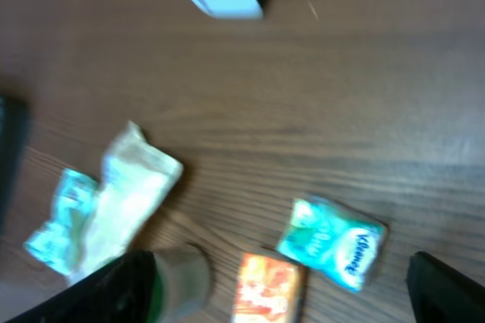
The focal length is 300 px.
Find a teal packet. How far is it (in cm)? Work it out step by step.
Position in the image: (333, 238)
Opposite edges: (290, 221), (375, 260)
Span in pixels = √((375 - 290)² + (260 - 221)²) = 94 px
Physical span ≈ 7.0 cm
Distance from the camera = focal length × physical span / span in pixels = 300 × 7.0 / 94 = 22.3 cm
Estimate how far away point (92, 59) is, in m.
0.461
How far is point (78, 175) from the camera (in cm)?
41.6
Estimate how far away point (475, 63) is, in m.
0.216
